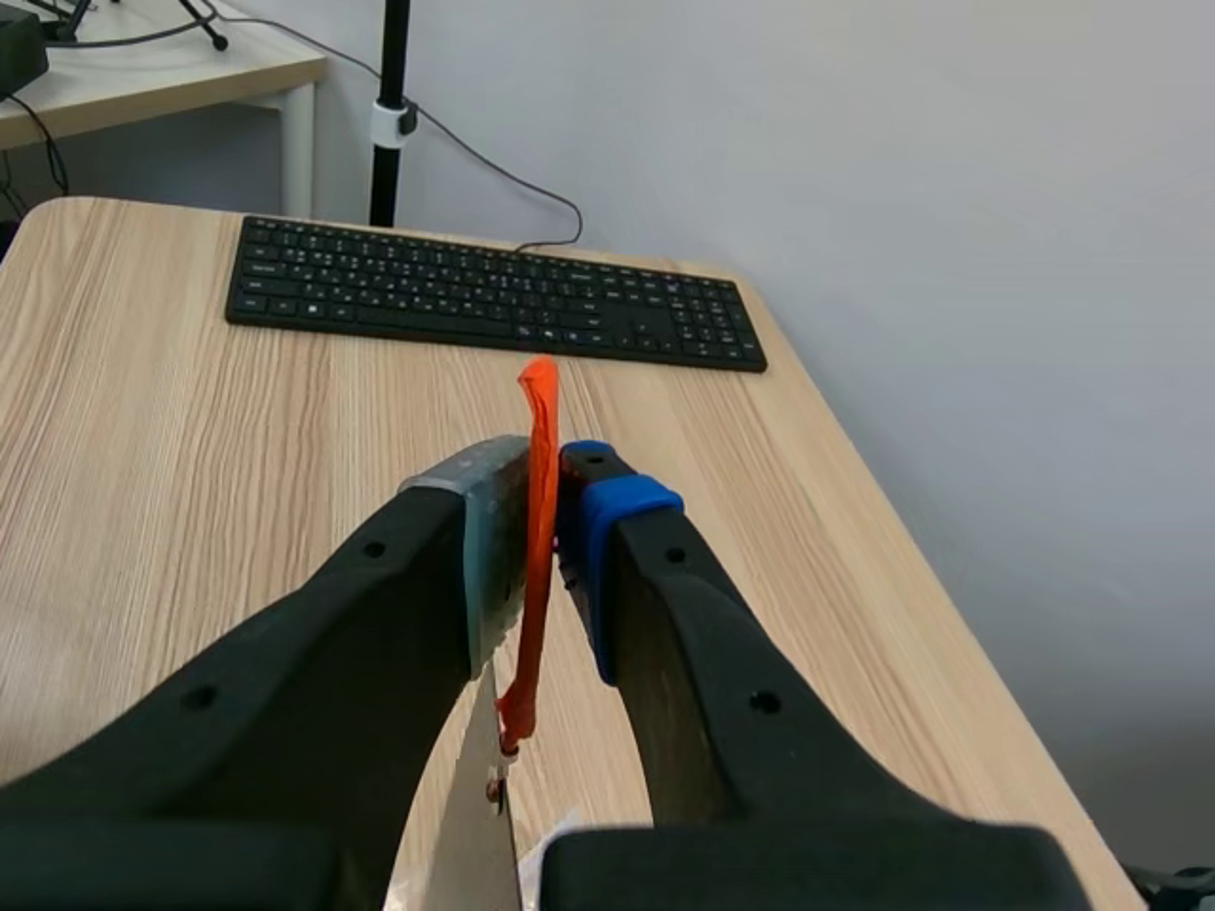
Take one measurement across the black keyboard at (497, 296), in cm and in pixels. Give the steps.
Physical size ≈ 40.3 cm
Endpoints: (236, 269), (750, 323)
Size in the image = √((750 − 236)² + (323 − 269)²) = 517 px
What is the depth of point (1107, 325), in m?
0.613
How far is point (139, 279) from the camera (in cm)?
49.8
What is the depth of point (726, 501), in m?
0.506
